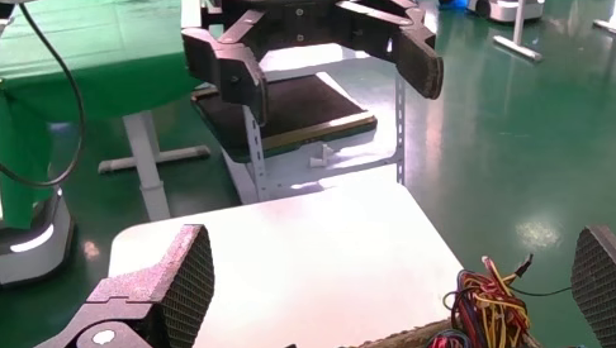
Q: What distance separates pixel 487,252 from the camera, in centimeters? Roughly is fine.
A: Around 201 centimeters.
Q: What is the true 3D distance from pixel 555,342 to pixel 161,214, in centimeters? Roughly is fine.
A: I'd say 125 centimeters.
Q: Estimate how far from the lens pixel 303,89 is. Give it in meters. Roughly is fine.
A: 2.24 meters.
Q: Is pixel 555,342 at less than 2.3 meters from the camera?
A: Yes
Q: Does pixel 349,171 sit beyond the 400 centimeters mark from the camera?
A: No
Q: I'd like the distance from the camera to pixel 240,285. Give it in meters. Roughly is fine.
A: Around 0.92 meters.
